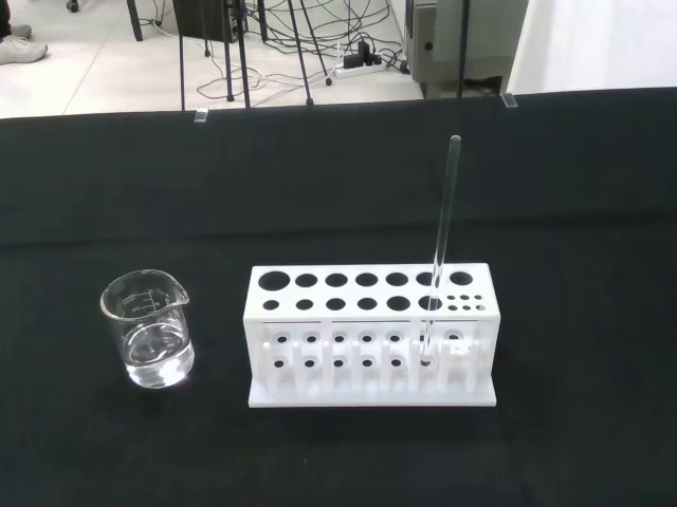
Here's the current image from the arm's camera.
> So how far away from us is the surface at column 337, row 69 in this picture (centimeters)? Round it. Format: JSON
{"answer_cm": 287}
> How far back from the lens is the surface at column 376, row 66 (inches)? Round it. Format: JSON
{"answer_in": 114}
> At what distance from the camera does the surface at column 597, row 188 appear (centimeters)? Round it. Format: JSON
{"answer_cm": 86}
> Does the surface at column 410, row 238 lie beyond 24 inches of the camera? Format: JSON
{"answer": true}
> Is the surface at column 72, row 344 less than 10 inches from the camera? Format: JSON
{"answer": false}
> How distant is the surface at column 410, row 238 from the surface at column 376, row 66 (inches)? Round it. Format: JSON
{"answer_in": 89}
